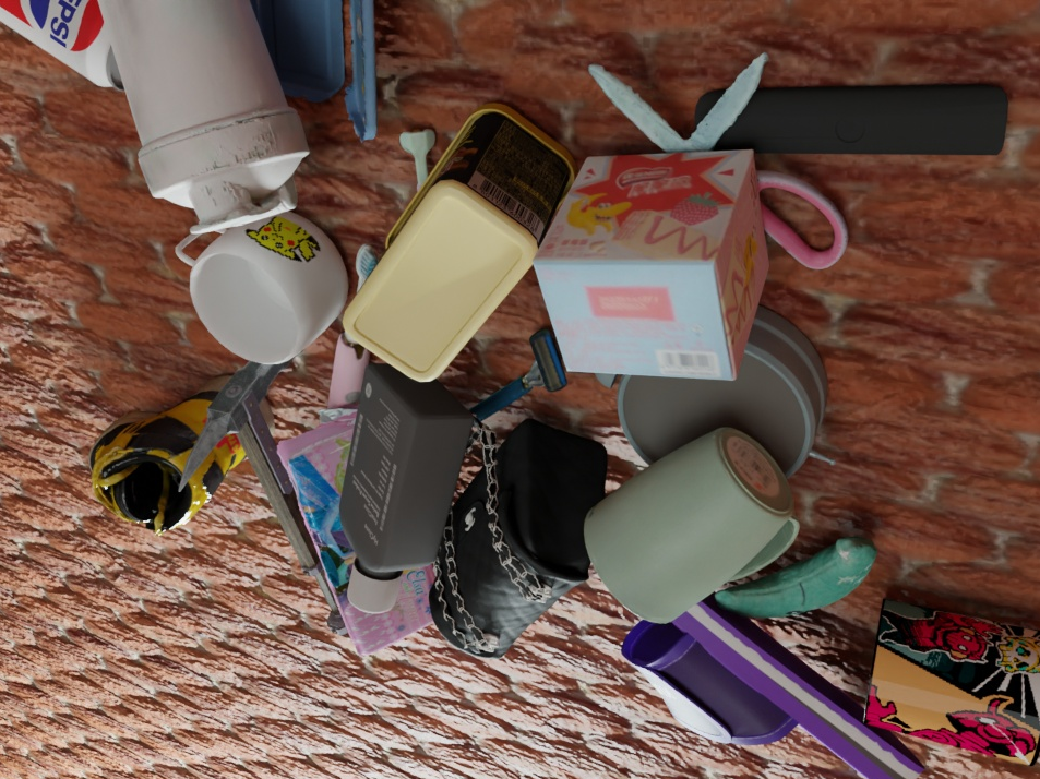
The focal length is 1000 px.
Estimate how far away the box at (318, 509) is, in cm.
80.5
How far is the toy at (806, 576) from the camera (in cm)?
65.0
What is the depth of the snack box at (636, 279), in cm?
51.8
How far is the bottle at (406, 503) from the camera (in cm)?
70.0
